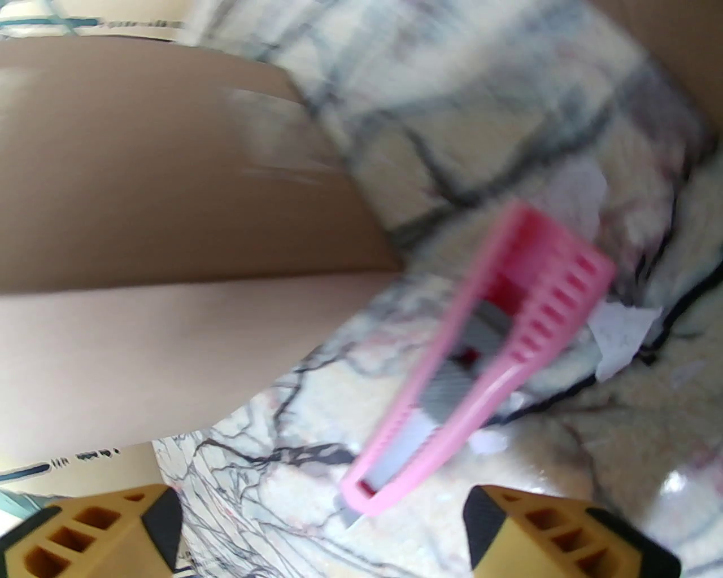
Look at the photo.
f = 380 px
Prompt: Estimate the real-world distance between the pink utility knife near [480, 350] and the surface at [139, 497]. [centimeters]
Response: ~9.4 centimeters

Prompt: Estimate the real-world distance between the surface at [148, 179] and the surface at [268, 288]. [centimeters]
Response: ~4.5 centimeters

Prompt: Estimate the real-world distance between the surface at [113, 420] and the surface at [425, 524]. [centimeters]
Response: ~14.7 centimeters

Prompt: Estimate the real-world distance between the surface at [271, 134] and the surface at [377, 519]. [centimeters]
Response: ~17.0 centimeters

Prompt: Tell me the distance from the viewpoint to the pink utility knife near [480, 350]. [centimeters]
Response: ~9.1 centimeters

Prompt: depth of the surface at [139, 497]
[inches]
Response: ~2.9 inches

